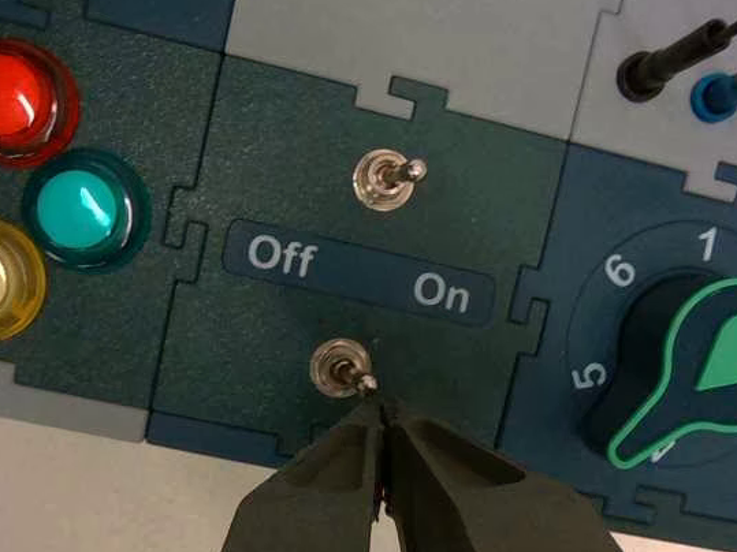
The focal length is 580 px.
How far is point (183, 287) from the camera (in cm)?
16.0
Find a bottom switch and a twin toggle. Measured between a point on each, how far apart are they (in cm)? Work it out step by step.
Bottom switch: pixel (341, 369), depth ~ 16.4 cm
Twin toggle: pixel (383, 178), depth ~ 15.8 cm
Difference across the image ~ 5.4 cm
Depth difference = 16.4 - 15.8 = 0.6 cm
Total distance = sqrt(difference across the image**2 + depth difference**2) = sqrt(5.4**2 + 0.6**2) = 5.4 cm
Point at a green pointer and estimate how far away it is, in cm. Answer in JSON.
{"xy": [715, 373], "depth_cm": 15.2}
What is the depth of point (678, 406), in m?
0.153
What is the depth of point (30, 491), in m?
0.245
